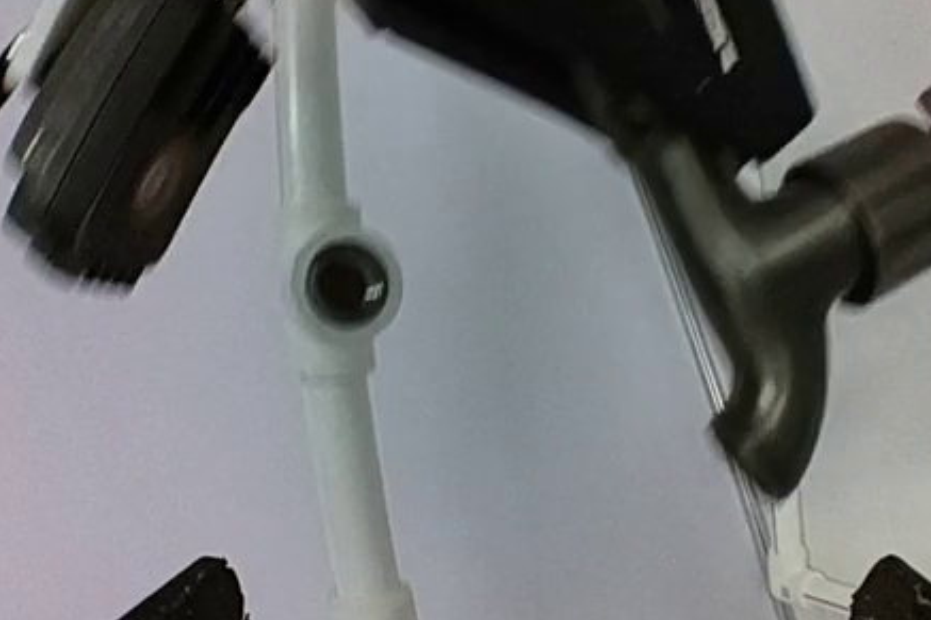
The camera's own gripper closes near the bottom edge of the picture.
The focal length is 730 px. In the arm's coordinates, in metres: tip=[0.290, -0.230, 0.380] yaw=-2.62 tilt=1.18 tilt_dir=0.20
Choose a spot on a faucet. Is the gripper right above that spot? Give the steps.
Faucet: pixel (851, 248)
Going straight down, the gripper lands: right of the picture
Gap right in the picture ≈ -0.002 m
Gap up in the picture ≈ 0.047 m
Picture right, in the arm's axes = (cos(yaw), sin(yaw)) = (cos(-2.62), sin(-2.62)) = (-0.867, -0.498)
Picture up, in the arm's axes = (-sin(yaw), cos(yaw)) = (0.498, -0.867)
Move = gap right · picture right + gap up · picture up = -0.002 · (-0.867, -0.498) + 0.047 · (0.498, -0.867) = (0.025, -0.040) m
Goal = tip + move = (0.290, -0.230) + (0.025, -0.040) = (0.315, -0.270) m
Length of the move = √(0.025² + (-0.040)²) = 0.047 m
Lined up (within 0.02 m)? 0.047 ≥ 0.02, so no
